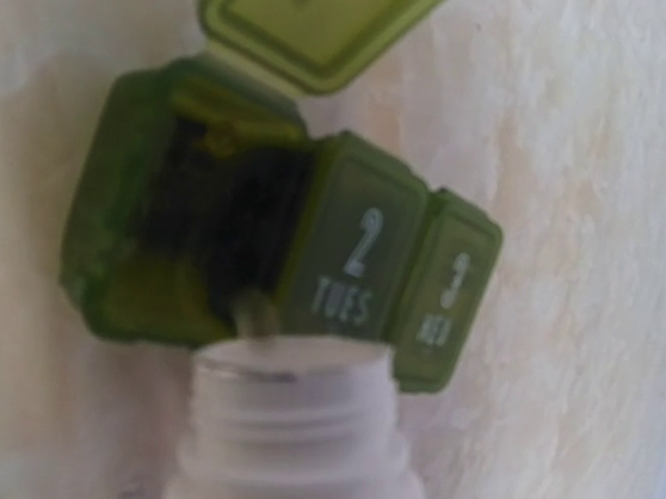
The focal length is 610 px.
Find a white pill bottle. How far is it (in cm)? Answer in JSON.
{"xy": [294, 482], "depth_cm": 6.2}
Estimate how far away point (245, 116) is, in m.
0.087
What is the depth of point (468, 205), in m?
0.120
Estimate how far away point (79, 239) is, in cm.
8.6
